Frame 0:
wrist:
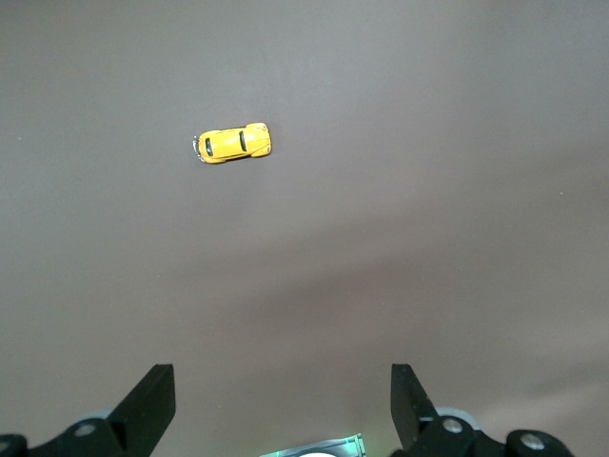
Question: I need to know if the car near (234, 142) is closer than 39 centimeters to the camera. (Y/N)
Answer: N.

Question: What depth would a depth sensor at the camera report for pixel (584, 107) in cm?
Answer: 57.2 centimeters.

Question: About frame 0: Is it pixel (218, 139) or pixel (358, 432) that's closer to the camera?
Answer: Pixel (218, 139).

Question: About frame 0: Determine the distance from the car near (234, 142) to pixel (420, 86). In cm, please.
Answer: 29.1 centimeters.

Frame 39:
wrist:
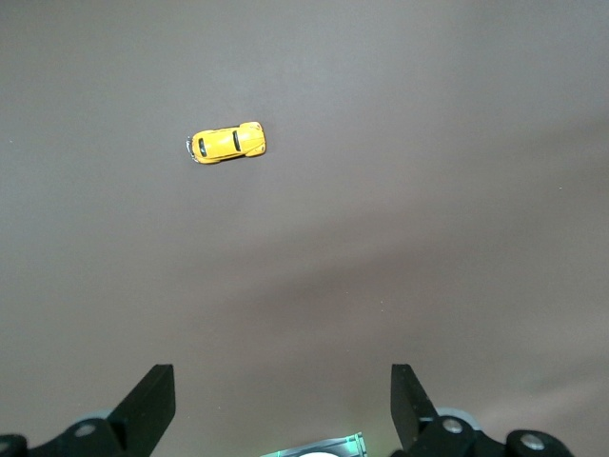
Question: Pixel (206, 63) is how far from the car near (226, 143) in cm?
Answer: 11.9 centimeters.

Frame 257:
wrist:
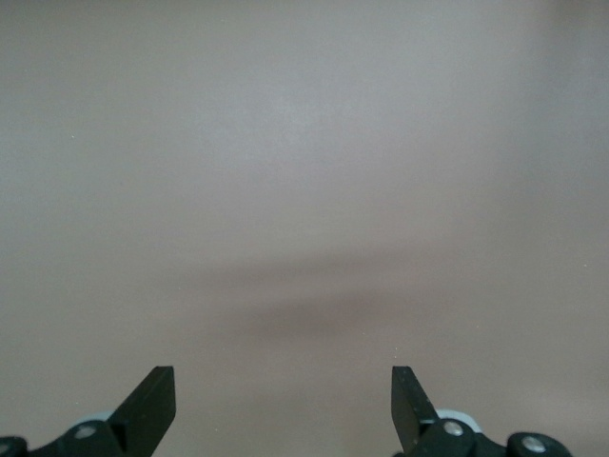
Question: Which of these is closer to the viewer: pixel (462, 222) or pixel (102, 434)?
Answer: Pixel (102, 434).

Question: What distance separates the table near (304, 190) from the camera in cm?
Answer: 58.2 centimeters.

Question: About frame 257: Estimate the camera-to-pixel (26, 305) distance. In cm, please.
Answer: 60.2 centimeters.

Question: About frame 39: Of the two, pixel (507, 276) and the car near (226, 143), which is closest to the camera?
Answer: The car near (226, 143).

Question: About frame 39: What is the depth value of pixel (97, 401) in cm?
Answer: 64.0 centimeters.

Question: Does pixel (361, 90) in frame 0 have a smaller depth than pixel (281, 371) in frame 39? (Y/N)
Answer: Y.

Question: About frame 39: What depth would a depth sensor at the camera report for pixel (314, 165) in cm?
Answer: 56.8 centimeters.

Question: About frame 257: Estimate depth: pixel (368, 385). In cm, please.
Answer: 63.7 centimeters.

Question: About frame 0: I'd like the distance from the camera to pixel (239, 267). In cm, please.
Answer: 60.3 centimeters.

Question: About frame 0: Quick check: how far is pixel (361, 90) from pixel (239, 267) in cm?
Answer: 33.6 centimeters.

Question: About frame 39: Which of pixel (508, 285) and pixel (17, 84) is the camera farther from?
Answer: Pixel (508, 285).

